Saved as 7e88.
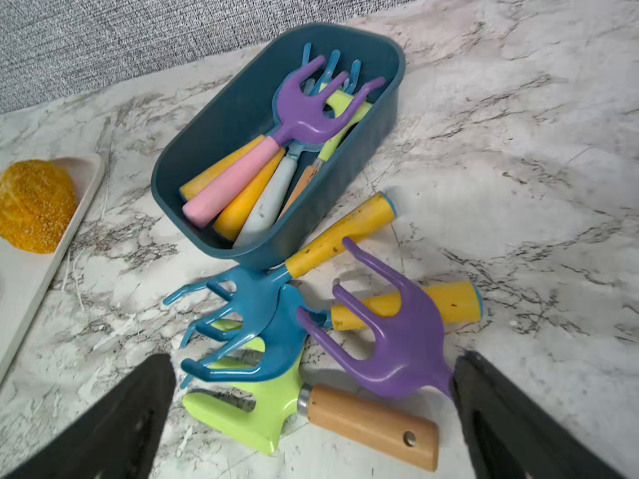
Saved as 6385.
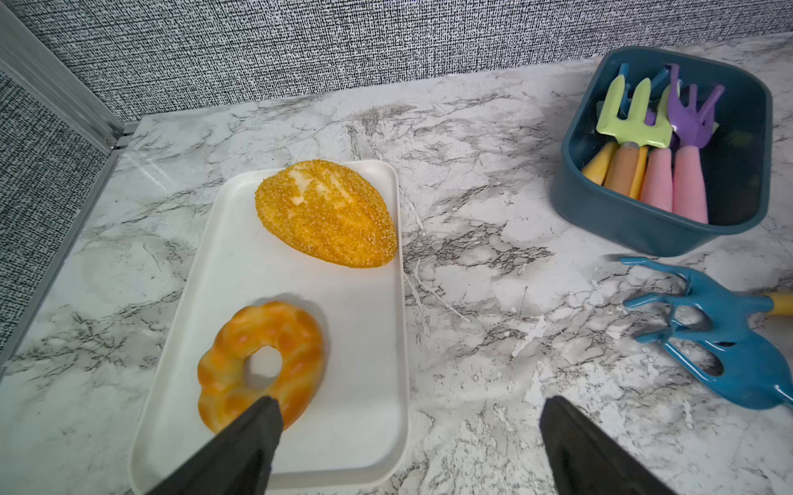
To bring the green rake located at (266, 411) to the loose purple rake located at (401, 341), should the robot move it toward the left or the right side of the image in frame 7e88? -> right
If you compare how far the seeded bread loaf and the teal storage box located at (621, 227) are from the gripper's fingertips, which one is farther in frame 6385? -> the teal storage box
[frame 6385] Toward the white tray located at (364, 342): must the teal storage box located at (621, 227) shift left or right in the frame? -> left
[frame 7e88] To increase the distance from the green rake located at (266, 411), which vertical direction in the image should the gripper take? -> up
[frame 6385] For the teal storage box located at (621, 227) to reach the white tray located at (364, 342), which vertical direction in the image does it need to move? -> down
